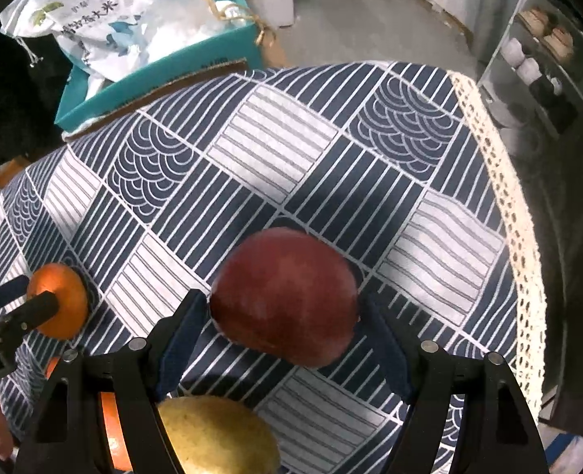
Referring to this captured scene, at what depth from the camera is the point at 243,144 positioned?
0.173m

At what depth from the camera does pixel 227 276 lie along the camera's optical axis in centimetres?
10.2

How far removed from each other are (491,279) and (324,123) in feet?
0.530

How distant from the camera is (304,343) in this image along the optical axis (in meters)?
0.090

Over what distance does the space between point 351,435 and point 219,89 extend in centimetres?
27.3

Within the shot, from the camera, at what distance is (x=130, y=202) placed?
176mm

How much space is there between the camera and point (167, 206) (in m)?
0.174

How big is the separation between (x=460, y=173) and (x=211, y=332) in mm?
207

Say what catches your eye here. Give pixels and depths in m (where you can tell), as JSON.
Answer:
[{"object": "yellow-green mango", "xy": [220, 444]}, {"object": "dark red apple", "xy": [283, 297], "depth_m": 0.088}]

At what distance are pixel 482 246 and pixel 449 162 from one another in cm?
6.5

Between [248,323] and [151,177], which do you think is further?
[151,177]

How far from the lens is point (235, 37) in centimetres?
24.9

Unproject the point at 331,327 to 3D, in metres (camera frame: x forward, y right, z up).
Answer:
(0.089, 0.015, -0.034)

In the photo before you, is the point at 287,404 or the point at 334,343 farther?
the point at 287,404

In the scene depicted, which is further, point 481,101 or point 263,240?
point 481,101

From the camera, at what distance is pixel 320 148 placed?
0.561ft

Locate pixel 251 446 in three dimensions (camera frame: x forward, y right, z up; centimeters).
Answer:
(9.1, -1.8, -10.3)

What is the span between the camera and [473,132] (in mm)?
149
